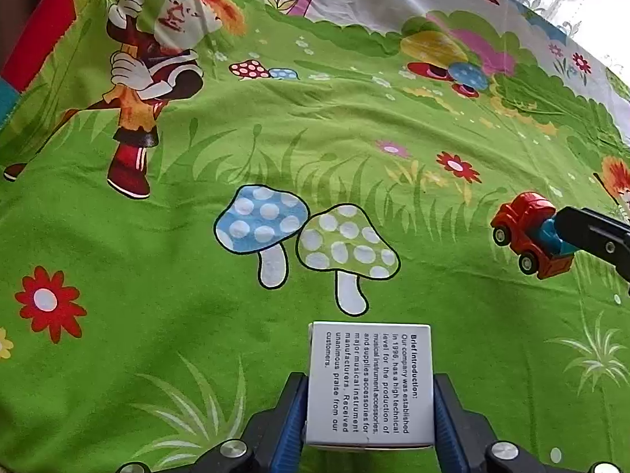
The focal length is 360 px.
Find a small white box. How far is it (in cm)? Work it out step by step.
Location: (371, 373)
Opposite edges: (308, 384), (432, 387)
Apparent span = √((432 - 308)² + (387 - 384)²) = 124 px
True span ≈ 3.8 cm
Depth = focal length · true span / apparent span = 360 · 3.8 / 124 = 11.0 cm
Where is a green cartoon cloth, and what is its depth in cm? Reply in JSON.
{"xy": [236, 94], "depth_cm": 21.8}
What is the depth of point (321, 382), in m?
0.105
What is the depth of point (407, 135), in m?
0.271
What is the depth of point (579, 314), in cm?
23.6
